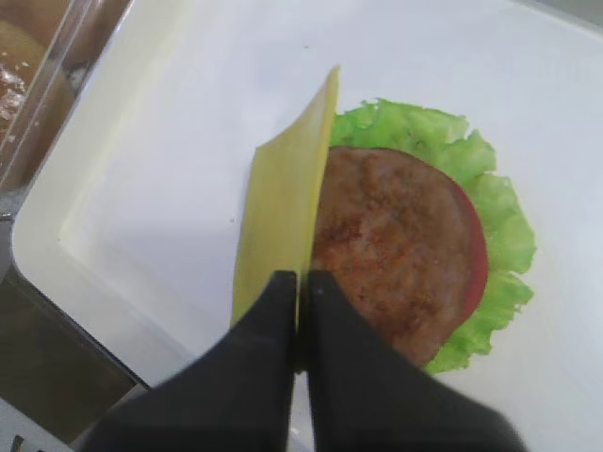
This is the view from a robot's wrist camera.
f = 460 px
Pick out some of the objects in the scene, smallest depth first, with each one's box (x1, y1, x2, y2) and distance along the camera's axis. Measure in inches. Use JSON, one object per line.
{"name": "brown burger patty", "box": [312, 147, 471, 366], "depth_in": 6.8}
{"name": "red tomato slice", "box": [454, 183, 489, 323], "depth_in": 6.9}
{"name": "green lettuce leaf", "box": [332, 99, 536, 373], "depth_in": 7.4}
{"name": "clear plastic container", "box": [0, 0, 129, 199], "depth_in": 10.0}
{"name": "white tray", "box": [13, 0, 603, 452], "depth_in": 10.2}

